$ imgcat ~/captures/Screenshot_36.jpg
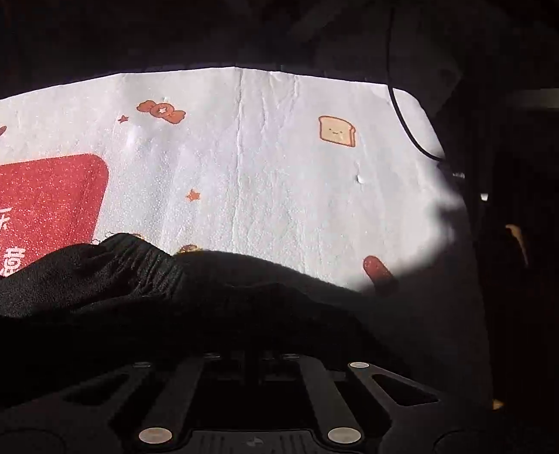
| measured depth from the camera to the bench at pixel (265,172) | 28.1 cm |
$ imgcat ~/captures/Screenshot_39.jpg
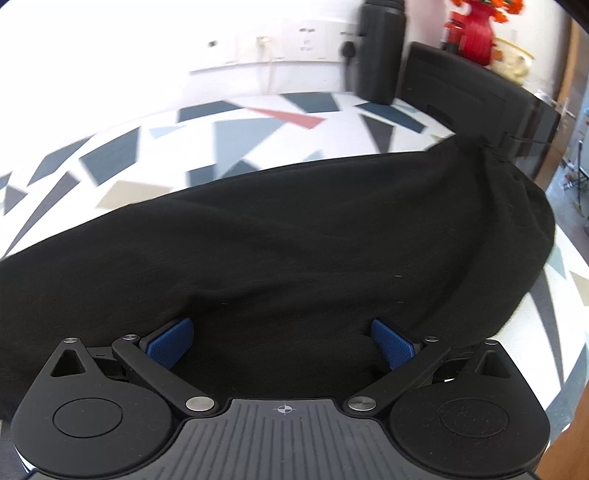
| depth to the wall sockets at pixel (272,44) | 37.4 cm |
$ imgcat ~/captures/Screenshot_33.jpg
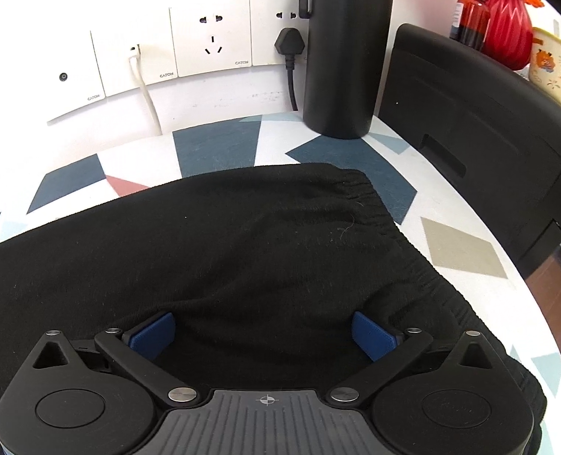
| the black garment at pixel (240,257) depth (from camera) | 14.2 cm |
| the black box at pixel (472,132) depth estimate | 22.1 cm |
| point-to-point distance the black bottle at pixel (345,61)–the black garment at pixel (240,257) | 21.4 cm |
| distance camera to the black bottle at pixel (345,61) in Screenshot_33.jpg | 22.6 cm |
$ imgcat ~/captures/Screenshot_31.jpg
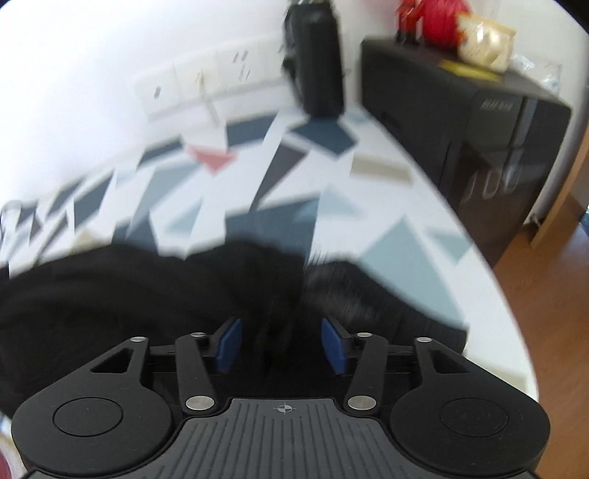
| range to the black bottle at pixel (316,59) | 35.0 cm |
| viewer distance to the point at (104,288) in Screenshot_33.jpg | 12.7 cm |
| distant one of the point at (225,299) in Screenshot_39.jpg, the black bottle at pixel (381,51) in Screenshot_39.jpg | the black bottle at pixel (381,51) in Screenshot_39.jpg |
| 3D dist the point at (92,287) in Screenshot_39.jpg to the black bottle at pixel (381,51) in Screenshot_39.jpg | 52.6 cm |
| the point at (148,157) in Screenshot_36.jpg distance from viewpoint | 27.3 cm |
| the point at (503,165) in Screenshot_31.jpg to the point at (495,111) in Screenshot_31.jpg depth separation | 7.6 cm |
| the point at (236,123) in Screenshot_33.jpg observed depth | 29.5 cm |
